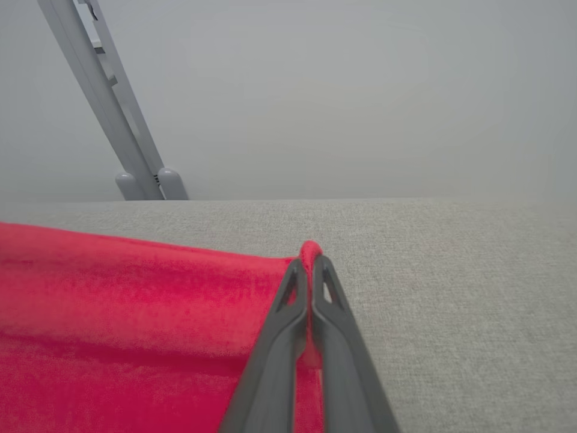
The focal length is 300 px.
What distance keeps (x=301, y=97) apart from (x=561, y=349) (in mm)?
383

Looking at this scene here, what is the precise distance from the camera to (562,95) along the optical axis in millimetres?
380

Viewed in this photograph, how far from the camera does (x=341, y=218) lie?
0.238m

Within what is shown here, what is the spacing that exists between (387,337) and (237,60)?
0.377m

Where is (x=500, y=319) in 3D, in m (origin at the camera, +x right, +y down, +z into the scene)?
(0.116, 0.056, 0.150)

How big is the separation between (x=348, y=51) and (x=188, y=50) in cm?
20.0

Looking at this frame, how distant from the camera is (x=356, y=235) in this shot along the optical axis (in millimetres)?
219

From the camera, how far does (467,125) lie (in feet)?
1.378

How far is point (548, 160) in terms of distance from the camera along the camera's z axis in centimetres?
43.9

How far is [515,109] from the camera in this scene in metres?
0.400

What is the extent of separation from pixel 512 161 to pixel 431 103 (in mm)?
176

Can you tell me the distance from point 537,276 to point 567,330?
0.130 ft

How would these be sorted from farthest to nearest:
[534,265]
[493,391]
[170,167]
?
[170,167]
[534,265]
[493,391]

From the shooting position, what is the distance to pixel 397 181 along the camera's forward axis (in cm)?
49.4

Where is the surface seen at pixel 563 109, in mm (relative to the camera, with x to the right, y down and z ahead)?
(382, -150, 392)

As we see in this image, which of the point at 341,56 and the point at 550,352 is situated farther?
the point at 341,56

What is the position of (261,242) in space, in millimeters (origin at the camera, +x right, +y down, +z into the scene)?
(-20, 19, 221)

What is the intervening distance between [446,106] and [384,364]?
39.0cm

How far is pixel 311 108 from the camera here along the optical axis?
0.424 metres

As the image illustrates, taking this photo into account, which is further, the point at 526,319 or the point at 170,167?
the point at 170,167

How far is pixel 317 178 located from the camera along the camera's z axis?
501 millimetres

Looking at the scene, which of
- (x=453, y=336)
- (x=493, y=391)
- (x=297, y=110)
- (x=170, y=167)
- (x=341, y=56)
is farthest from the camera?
(x=170, y=167)

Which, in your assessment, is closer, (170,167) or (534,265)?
(534,265)
